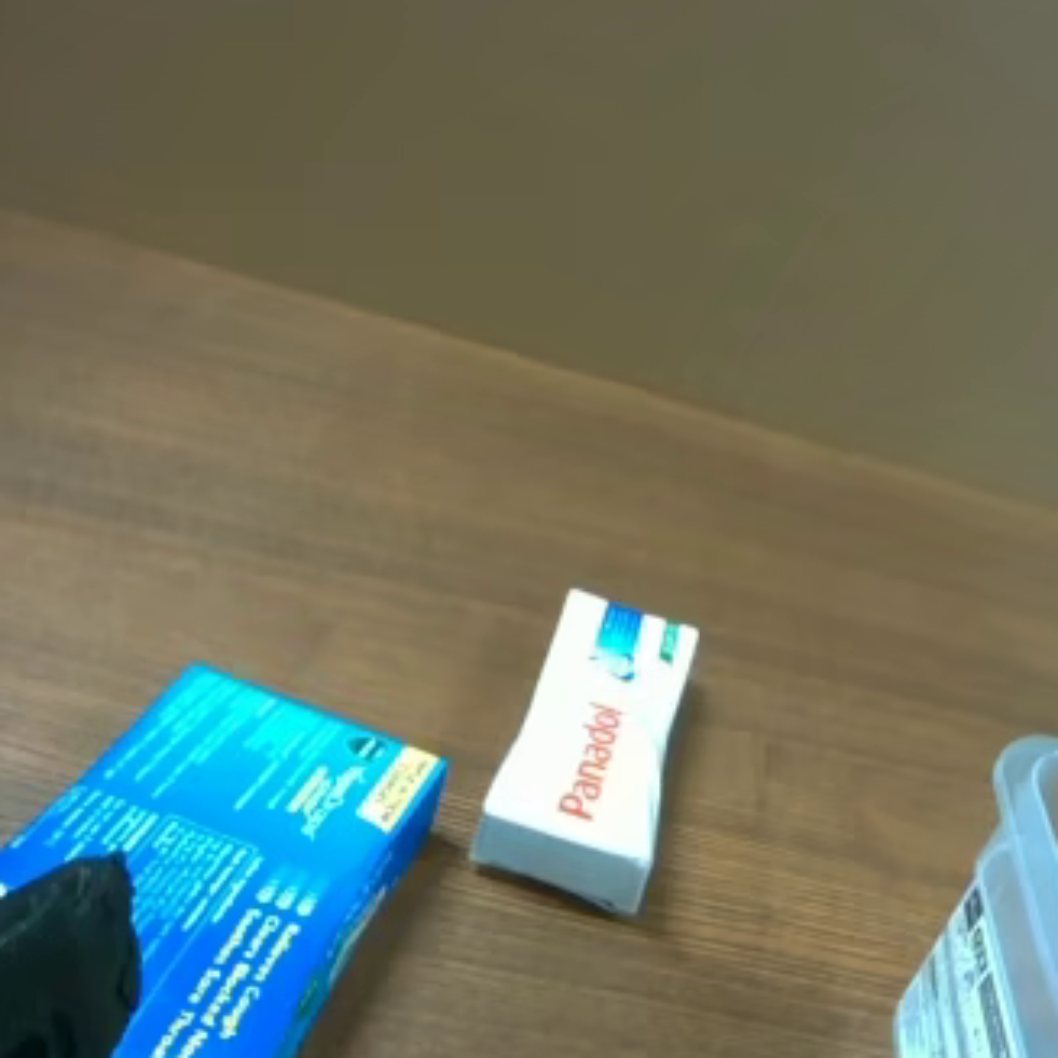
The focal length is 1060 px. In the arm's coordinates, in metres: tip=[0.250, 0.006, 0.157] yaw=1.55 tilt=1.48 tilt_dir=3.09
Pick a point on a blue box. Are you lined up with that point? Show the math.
Blue box: pixel (263, 807)
Going straight down, the gripper lands: below the image
Error right in the image ≈ -0.059 m
Error up in the image ≈ 0.123 m
Image right, in the arm's axes = (cos(yaw), sin(yaw)) = (cos(1.55), sin(1.55)) = (0.021, 1.000)
Image up, in the arm's axes = (-sin(yaw), cos(yaw)) = (-1.000, 0.021)
Move = error right × image right + error up × image up = -0.059 × (0.021, 1.000) + 0.123 × (-1.000, 0.021) = (-0.124, -0.056) m
Goal = tip + move = (0.250, 0.006) + (-0.124, -0.056) = (0.126, -0.050) m
Distance to move = √((-0.124)² + (-0.056)²) = 0.136 m
Lined up (within 0.02 m)? 0.136 ≥ 0.02, so no
